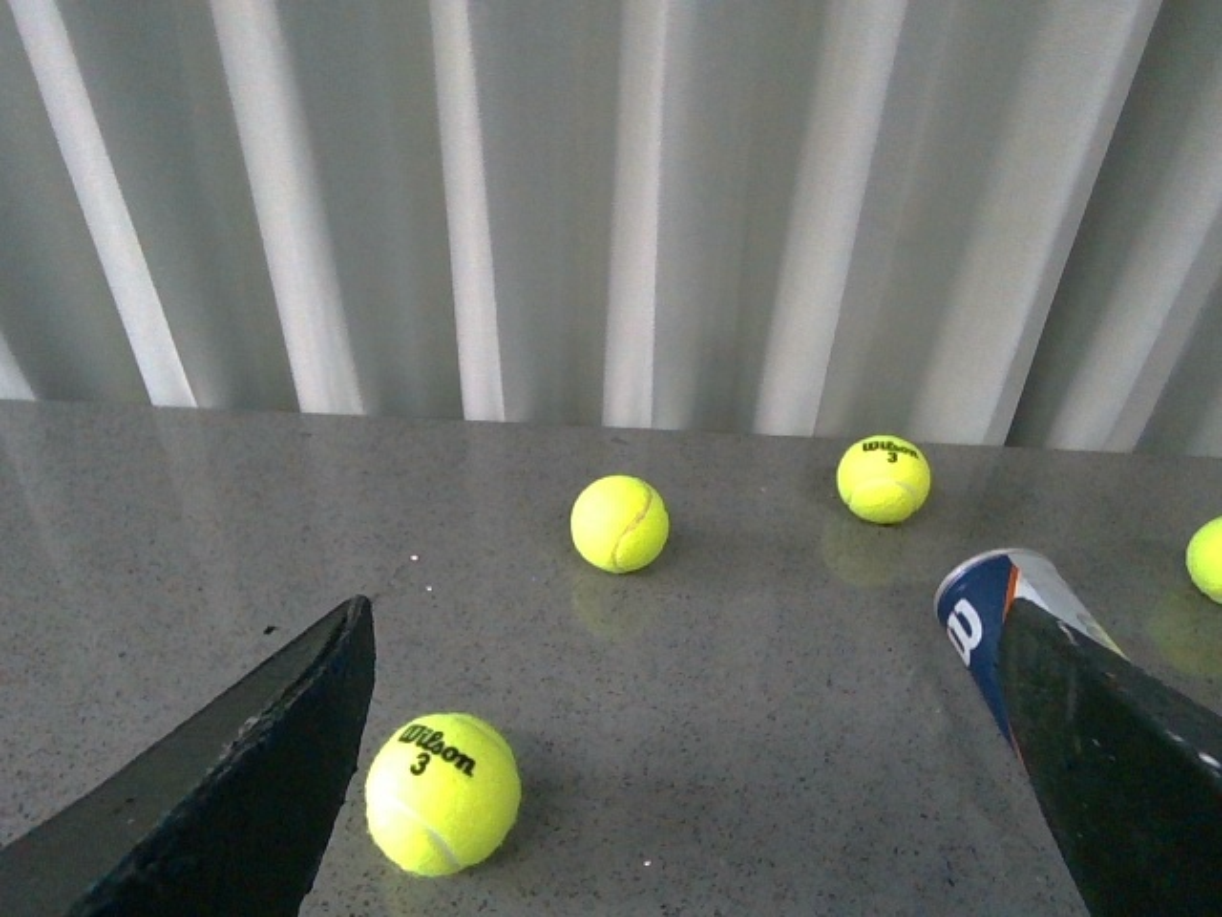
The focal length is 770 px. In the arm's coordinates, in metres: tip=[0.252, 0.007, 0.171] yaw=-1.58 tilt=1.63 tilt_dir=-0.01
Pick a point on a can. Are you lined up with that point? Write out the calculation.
Can: pixel (978, 593)
Spot straight below the gripper: below the picture
Gap right in the picture ≈ 0.201 m
Gap up in the picture ≈ 0.265 m
Picture right, in the arm's axes = (cos(yaw), sin(yaw)) = (cos(-1.58), sin(-1.58)) = (-0.009, -1.000)
Picture up, in the arm's axes = (-sin(yaw), cos(yaw)) = (1.000, -0.009)
Move = gap right · picture right + gap up · picture up = 0.201 · (-0.009, -1.000) + 0.265 · (1.000, -0.009) = (0.263, -0.203) m
New position = tip + move = (0.252, 0.007) + (0.263, -0.203) = (0.515, -0.196) m
Distance to move = √(0.263² + (-0.203)²) = 0.332 m
Lined up (within 0.02 m)? 0.332 ≥ 0.02, so no
